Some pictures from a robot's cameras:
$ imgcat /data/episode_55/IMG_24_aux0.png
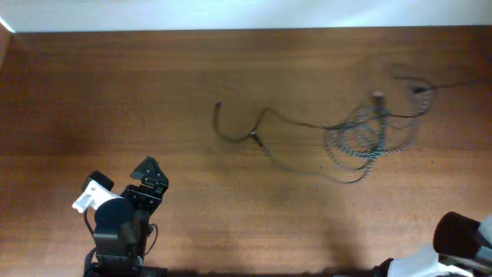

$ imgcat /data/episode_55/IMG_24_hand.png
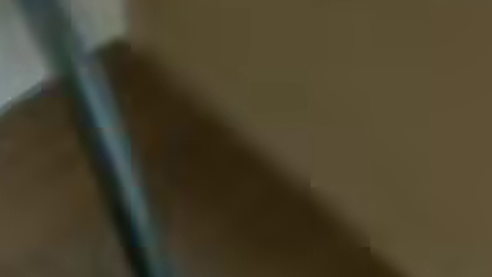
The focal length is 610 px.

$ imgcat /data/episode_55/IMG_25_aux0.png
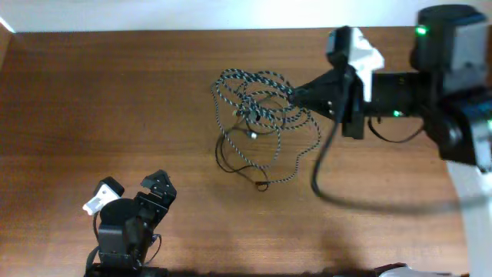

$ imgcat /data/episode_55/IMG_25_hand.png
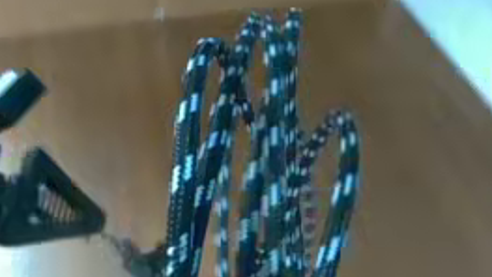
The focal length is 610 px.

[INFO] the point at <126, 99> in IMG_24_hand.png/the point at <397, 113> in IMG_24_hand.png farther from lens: the point at <126, 99> in IMG_24_hand.png
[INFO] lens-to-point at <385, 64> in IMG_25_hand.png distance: 93.2 centimeters
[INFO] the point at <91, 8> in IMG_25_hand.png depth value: 94.7 centimeters
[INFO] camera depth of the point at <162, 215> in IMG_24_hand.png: 64.3 centimeters
